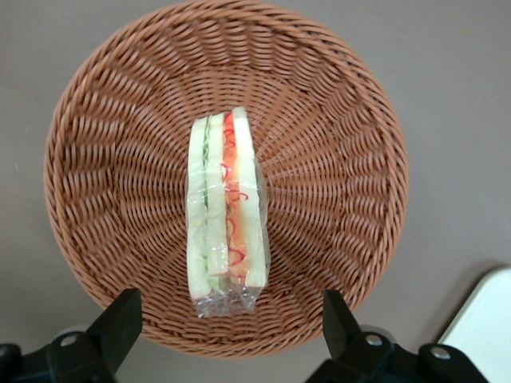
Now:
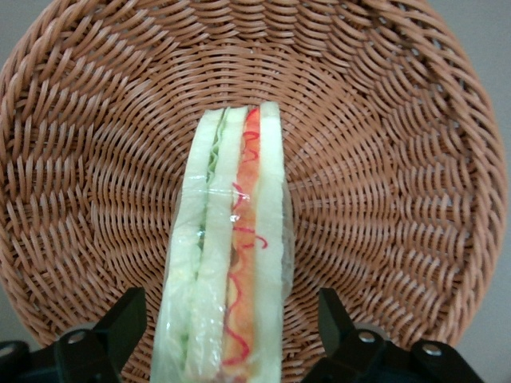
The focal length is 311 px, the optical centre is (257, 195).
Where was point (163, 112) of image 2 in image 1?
[164, 126]
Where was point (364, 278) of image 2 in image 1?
[329, 225]
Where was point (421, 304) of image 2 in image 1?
[367, 233]
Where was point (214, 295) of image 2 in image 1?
[219, 229]
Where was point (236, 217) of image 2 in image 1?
[226, 184]
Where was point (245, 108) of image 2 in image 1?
[222, 114]
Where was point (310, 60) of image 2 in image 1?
[263, 73]
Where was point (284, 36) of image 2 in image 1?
[242, 59]
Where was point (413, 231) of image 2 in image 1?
[356, 183]
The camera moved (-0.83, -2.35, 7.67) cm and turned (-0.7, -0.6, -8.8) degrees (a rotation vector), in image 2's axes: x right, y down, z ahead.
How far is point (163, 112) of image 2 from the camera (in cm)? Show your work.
Match in image 1: (164, 126)
Lens distortion: small
With the camera's turn undone = (164, 126) rotated by (0.7, 0.6, 8.8) degrees = (179, 109)
Parallax in x = 179 - 163 = 16 px
Pixels from centre = 179 - 257 = -78 px
Depth = (focal length × move right - pixels from centre × move ahead) / parallax = (311 × (-0.83) - (-78) × 7.67) / 16 = (-258.13 - (-598.26)) / 16 = 340.13 / 16 = 21.3 cm
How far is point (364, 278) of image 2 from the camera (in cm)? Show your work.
Match in image 1: (329, 225)
Lens distortion: small
With the camera's turn undone = (329, 225) rotated by (0.7, 0.6, 8.8) degrees = (327, 232)
Parallax in y = 232 - 278 = -46 px
Pixels from centre = 232 - 195 = 37 px
Depth = (focal length × move down - pixels from centre × move ahead) / parallax = (311 × (-2.35) - 37 × 7.67) / (-46) = (-730.85 - 283.79) / (-46) = -1014.64 / (-46) = 22.1 cm
